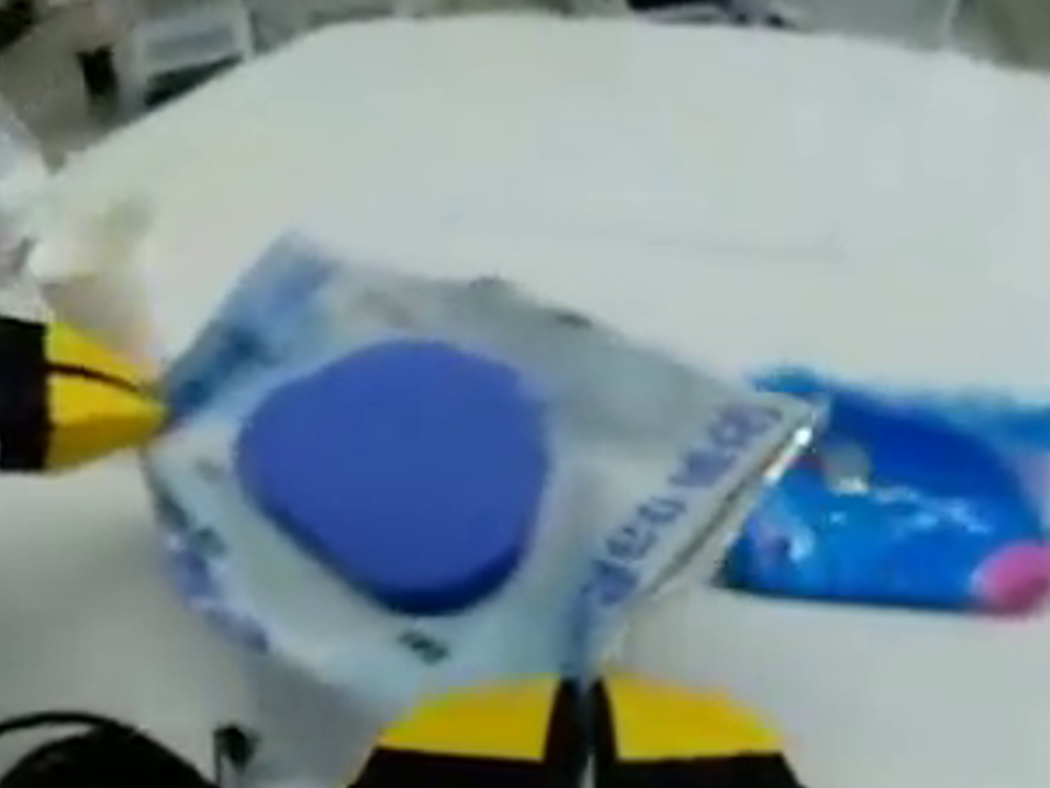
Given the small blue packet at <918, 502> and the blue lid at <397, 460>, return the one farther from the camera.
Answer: small blue packet
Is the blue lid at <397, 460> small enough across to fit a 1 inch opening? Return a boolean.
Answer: false
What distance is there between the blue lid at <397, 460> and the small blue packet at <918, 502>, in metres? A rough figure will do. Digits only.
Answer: 0.17
